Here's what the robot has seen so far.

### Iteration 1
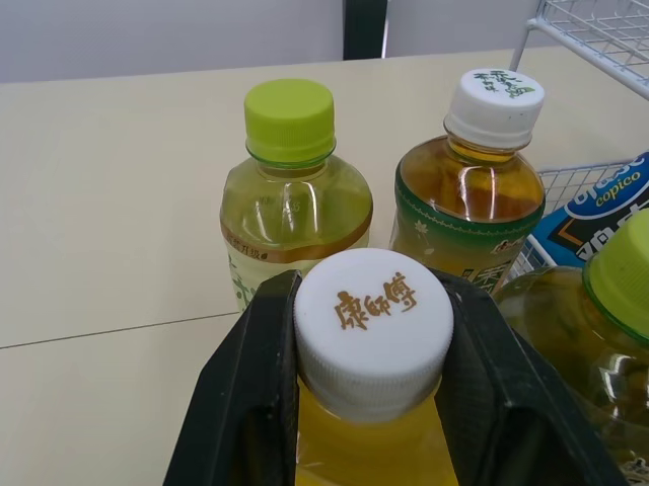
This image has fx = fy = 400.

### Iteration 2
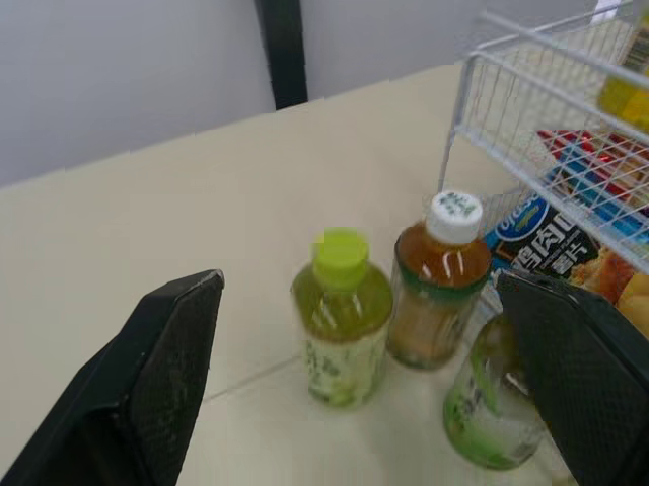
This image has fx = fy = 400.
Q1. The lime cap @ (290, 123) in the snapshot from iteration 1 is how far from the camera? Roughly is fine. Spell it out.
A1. twelve centimetres

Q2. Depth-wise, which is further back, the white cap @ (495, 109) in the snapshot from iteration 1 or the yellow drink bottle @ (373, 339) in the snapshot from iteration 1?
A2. the white cap

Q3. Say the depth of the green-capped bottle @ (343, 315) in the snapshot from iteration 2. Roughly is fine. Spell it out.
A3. twenty-two centimetres

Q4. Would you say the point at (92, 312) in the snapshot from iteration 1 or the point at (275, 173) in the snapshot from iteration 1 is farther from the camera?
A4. the point at (92, 312) in the snapshot from iteration 1

